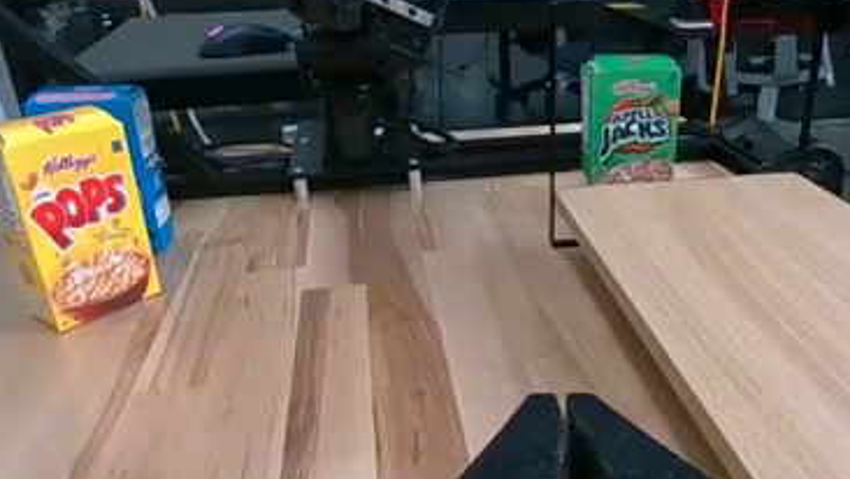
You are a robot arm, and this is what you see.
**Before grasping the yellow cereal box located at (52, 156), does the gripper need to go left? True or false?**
True

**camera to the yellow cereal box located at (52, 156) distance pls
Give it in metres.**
Somewhere near 0.446 m.

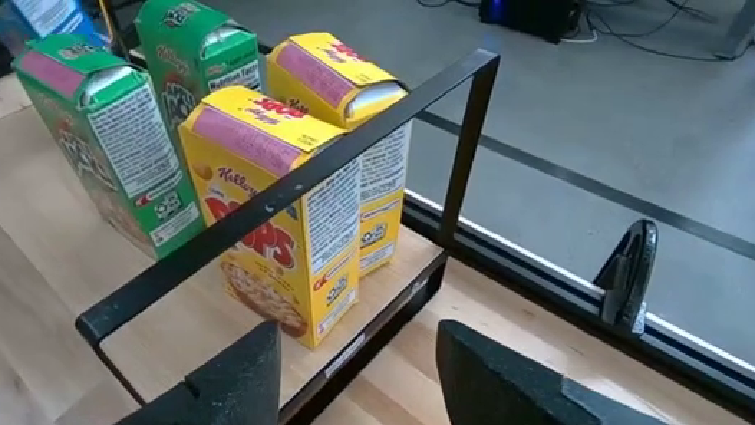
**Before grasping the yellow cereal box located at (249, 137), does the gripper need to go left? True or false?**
True

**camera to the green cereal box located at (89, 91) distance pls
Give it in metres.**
Somewhere near 0.223 m.

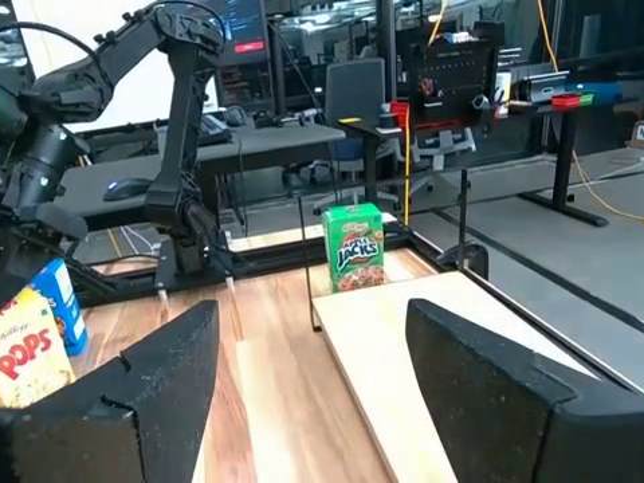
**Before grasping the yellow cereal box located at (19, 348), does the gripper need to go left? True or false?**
True

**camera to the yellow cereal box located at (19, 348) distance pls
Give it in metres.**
Somewhere near 0.442 m.

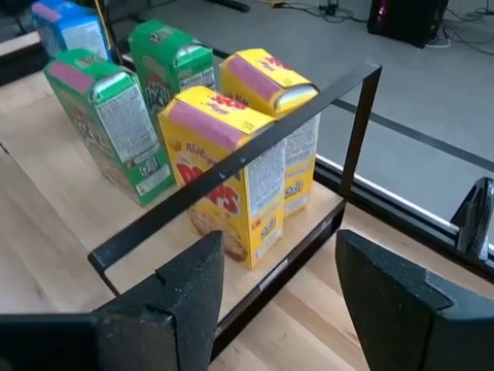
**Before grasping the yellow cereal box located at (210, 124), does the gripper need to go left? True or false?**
True

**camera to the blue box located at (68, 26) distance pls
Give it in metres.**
Somewhere near 0.323 m.

